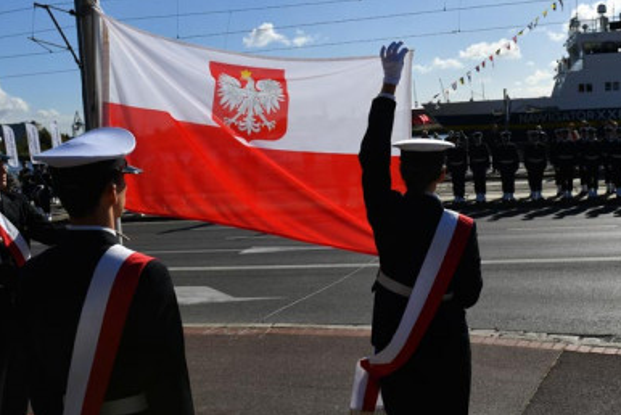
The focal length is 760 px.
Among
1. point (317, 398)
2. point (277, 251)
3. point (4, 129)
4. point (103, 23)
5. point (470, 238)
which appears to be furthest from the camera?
point (4, 129)

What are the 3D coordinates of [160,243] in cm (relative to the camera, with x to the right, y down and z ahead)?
(-324, 77, 1643)

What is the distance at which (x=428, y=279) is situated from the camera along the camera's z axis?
307 cm

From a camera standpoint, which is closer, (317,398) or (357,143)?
(357,143)

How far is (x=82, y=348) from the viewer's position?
2.16 meters

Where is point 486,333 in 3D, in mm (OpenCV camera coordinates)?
(1682, 1204, 7221)

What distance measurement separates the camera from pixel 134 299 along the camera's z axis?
2.16 meters

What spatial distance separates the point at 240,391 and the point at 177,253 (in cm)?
899

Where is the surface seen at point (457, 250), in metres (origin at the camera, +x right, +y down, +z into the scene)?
(0.60, 0.17, 3.08)

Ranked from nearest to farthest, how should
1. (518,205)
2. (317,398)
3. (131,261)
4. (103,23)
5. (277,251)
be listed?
(131,261) < (103,23) < (317,398) < (277,251) < (518,205)

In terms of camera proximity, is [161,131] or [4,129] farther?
[4,129]

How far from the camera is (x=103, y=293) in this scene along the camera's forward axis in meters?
2.15

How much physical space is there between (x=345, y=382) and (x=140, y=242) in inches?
463

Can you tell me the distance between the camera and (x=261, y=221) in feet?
14.2

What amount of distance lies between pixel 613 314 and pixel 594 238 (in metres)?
5.43

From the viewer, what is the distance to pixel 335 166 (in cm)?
436

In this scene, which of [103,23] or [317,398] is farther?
[317,398]

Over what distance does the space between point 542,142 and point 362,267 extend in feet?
33.0

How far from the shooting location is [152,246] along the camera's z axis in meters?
15.9

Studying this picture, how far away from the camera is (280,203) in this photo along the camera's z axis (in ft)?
14.4

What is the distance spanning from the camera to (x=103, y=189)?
7.60 feet

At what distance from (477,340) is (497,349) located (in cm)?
36

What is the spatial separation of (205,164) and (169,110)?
0.37 metres
